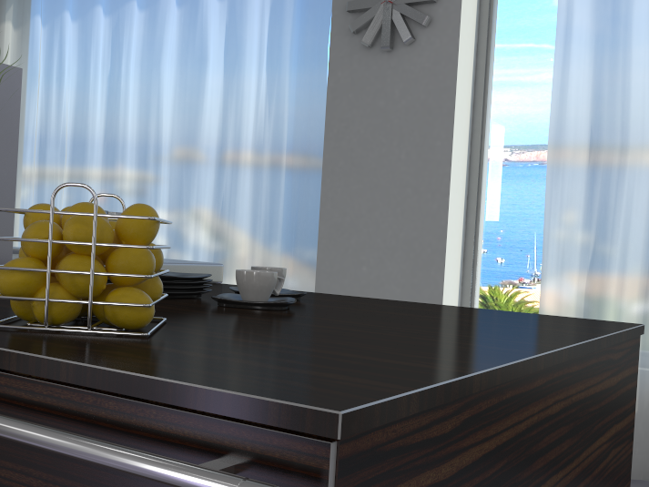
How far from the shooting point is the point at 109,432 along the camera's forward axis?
0.70 meters

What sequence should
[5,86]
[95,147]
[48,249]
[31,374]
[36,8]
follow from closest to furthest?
[31,374] → [48,249] → [5,86] → [95,147] → [36,8]

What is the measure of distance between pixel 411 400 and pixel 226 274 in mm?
4278

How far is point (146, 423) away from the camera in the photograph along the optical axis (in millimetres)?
675

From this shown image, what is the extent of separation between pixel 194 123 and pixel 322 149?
38.0 inches

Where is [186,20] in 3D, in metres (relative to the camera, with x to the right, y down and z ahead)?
(-0.87, -1.41, 5.08)

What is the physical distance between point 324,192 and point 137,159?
1471mm

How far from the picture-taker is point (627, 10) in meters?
3.81

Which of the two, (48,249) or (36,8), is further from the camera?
(36,8)

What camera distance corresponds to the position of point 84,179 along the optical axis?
5.55m

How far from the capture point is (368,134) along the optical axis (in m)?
4.35

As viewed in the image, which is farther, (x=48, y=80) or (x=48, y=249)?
(x=48, y=80)

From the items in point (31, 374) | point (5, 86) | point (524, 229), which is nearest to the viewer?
point (31, 374)

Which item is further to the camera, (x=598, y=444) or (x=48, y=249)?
(x=598, y=444)

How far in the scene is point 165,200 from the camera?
16.8 ft

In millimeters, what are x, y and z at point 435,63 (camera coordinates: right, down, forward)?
(562, -916, 4169)

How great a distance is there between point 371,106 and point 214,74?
1169 mm

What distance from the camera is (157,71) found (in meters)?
5.25

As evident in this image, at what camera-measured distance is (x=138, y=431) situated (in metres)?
0.68

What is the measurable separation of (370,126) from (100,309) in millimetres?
3471

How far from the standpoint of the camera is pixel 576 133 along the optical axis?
12.7 ft

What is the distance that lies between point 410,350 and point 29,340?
1.44 feet

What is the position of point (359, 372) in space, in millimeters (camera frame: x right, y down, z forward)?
(33, 124, 773)
